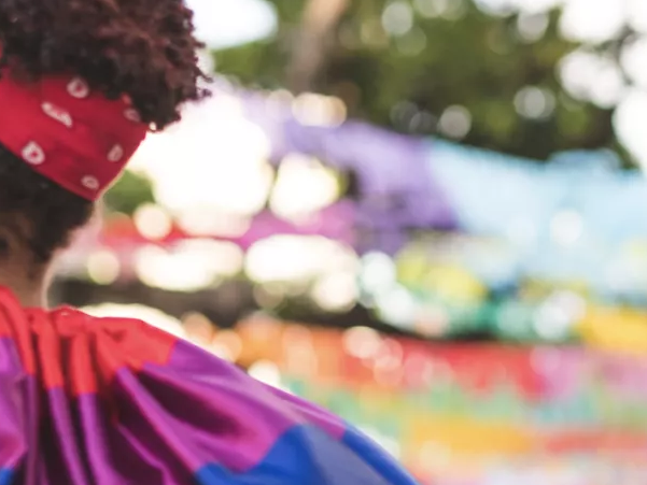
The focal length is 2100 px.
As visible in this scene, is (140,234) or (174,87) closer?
(174,87)

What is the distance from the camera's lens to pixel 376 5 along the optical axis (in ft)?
73.8

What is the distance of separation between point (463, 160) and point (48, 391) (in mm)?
11947

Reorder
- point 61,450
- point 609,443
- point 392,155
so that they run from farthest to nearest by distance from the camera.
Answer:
1. point 609,443
2. point 392,155
3. point 61,450

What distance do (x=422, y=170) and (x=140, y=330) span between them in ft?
39.3

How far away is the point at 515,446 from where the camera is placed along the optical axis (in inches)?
1280

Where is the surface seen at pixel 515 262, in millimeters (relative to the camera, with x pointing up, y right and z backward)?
(-153, 1438, -15707)

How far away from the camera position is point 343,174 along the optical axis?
16393 millimetres

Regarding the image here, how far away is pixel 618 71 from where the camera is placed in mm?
22618

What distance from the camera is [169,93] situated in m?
2.38

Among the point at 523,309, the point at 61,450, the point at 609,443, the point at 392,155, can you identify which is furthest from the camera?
the point at 609,443

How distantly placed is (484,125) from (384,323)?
8.13 feet

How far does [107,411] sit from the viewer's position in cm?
220

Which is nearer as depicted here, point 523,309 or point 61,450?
point 61,450

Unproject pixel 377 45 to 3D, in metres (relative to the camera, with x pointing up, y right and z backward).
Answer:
(2.08, 0.57, -22.25)

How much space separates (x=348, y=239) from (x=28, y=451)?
14122 millimetres

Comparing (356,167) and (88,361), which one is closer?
(88,361)

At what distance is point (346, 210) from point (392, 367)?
5.69m

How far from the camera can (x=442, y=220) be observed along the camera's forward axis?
1561 centimetres

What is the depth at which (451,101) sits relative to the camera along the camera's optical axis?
22.2m

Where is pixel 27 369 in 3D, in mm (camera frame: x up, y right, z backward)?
(-130, -303, -2154)

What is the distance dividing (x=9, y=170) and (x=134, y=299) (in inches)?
646

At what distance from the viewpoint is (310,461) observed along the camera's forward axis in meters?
2.16
